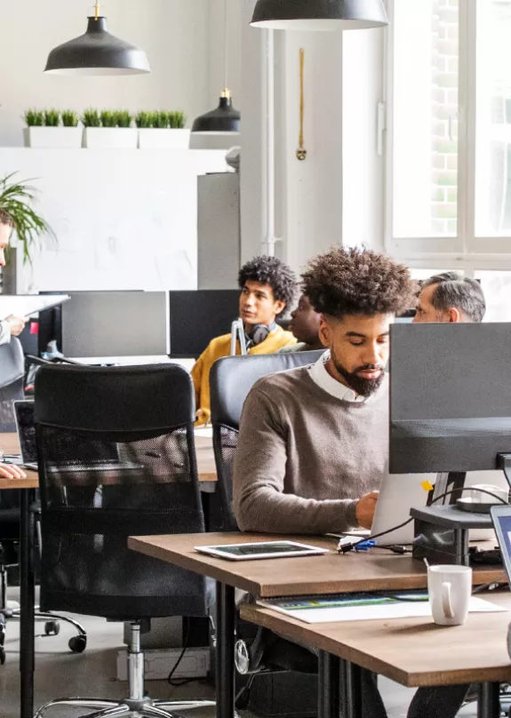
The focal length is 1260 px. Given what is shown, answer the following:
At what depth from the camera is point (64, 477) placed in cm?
324

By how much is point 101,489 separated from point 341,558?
43.3 inches

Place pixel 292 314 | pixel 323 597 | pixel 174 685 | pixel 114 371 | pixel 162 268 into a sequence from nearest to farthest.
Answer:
1. pixel 323 597
2. pixel 114 371
3. pixel 174 685
4. pixel 292 314
5. pixel 162 268

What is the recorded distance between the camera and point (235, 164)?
278 inches

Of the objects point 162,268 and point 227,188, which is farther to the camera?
point 162,268

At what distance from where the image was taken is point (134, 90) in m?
11.6

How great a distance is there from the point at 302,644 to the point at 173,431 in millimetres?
821

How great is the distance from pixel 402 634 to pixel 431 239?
11.7 feet

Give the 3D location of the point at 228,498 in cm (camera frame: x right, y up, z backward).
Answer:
(-7, -35, -318)

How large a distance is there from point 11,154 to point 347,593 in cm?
824

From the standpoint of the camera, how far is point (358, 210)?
555cm

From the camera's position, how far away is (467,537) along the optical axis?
2145 mm

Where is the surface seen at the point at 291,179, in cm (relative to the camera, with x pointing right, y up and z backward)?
(17, 84, -588)

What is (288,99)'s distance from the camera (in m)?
5.91

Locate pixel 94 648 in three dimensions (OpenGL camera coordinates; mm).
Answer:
(-557, -1002, -4355)

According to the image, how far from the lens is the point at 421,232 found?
539cm

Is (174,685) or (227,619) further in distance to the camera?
(174,685)

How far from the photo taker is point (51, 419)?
10.5 ft

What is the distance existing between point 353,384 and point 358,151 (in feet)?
9.84

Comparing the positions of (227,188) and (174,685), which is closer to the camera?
(174,685)

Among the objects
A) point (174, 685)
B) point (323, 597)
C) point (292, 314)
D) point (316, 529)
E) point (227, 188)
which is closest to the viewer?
point (323, 597)

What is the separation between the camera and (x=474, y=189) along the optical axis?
4.89m

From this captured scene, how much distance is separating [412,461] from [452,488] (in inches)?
5.8
